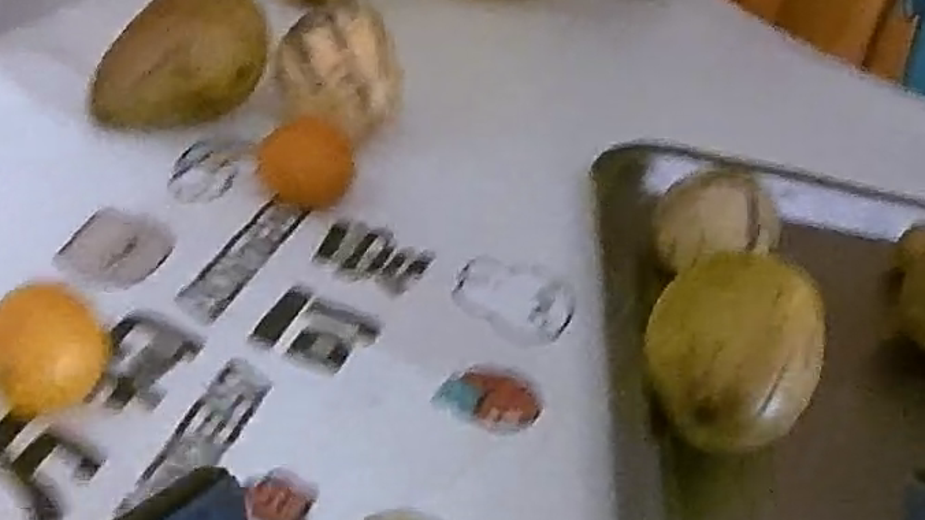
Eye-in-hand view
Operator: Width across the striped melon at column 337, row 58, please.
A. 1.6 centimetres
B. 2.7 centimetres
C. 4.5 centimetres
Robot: C
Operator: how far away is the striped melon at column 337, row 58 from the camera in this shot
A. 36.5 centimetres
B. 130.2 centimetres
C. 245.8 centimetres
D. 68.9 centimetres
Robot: A
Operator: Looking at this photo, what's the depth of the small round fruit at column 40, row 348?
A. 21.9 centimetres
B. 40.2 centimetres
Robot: A
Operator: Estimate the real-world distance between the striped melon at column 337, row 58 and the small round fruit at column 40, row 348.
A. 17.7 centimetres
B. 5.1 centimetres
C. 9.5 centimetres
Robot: A
